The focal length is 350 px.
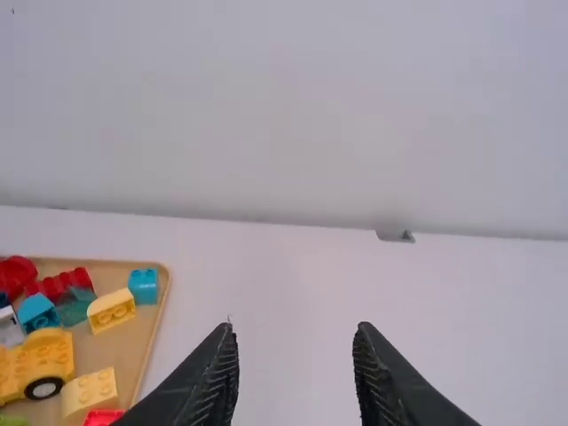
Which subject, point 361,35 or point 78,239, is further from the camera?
point 78,239

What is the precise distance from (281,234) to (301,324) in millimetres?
181

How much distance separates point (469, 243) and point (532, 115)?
0.23 m

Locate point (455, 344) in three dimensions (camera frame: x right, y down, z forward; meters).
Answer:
(0.203, 0.159, 0.424)

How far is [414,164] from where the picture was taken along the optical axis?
579 millimetres

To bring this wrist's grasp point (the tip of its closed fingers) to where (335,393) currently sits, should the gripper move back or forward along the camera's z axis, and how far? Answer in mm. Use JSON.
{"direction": "forward", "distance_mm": 261}

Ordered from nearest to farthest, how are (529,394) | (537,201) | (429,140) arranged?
1. (529,394)
2. (429,140)
3. (537,201)

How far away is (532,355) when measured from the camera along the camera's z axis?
1.396 ft

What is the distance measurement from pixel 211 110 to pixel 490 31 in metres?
0.41

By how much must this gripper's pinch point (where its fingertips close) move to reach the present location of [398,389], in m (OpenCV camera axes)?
(0.018, -0.004, -0.035)

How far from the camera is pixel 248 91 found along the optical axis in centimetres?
50.0

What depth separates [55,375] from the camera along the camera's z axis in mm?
309

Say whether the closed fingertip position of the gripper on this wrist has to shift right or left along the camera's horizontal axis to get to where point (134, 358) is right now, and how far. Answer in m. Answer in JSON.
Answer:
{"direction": "left", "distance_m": 0.165}

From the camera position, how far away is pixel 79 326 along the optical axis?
38.2 centimetres

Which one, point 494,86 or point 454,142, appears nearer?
point 494,86

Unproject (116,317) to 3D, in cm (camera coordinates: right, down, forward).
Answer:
(-19.9, 11.5, 39.2)

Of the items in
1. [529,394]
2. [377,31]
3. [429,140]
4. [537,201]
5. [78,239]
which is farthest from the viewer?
[537,201]

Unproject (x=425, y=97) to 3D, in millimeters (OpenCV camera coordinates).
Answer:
(200, -178, 515)

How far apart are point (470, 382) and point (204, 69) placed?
0.51 metres

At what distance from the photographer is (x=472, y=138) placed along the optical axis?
0.56 meters

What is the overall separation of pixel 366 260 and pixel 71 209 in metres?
0.51

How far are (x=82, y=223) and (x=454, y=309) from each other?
56.5cm

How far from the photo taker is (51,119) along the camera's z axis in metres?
0.51

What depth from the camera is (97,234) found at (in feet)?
1.69

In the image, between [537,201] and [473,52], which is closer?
[473,52]

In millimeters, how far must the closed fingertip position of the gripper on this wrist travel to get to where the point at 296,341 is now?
326

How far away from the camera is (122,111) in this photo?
0.51 metres
